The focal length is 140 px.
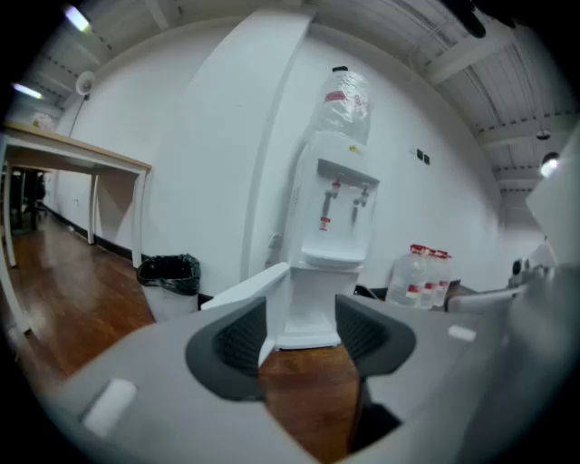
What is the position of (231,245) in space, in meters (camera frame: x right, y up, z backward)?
(-0.235, -0.061, -0.499)

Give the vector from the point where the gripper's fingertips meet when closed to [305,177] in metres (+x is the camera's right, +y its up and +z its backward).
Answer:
(0.029, 0.198, -0.252)

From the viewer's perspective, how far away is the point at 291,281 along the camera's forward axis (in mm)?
409

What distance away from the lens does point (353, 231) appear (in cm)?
43.5

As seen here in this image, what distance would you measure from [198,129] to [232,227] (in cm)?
45.6

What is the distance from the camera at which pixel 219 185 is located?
1.551 feet

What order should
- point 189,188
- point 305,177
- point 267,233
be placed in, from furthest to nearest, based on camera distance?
1. point 267,233
2. point 189,188
3. point 305,177

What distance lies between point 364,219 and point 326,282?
25.0 cm

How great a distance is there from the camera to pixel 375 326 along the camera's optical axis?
0.206 feet

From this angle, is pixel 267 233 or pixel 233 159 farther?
pixel 267 233

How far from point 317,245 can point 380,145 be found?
95.6 cm

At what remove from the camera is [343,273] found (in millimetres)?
436

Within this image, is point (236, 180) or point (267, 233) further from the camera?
point (267, 233)

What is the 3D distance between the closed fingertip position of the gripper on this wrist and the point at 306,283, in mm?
342

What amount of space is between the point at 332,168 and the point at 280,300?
1.407 ft

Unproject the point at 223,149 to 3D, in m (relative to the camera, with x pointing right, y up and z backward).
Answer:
(-0.272, 0.314, -0.461)

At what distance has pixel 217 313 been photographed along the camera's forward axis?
0.248ft

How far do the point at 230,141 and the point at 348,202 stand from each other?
503 mm

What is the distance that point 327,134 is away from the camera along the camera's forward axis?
1.160 ft

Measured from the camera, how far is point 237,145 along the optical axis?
1.541 feet

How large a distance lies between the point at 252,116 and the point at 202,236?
53.7 cm

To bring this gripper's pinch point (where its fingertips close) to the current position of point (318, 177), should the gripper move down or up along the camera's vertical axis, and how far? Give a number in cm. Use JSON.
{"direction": "up", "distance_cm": 20.6}

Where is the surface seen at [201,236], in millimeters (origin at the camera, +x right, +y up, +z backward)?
(-354, -26, -475)

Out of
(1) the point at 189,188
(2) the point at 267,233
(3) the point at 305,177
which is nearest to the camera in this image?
(3) the point at 305,177

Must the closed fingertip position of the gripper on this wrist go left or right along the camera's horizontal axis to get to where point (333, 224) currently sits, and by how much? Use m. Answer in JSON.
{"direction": "right", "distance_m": 0.123}

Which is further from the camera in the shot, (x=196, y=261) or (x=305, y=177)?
(x=196, y=261)

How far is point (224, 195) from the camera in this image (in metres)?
0.48
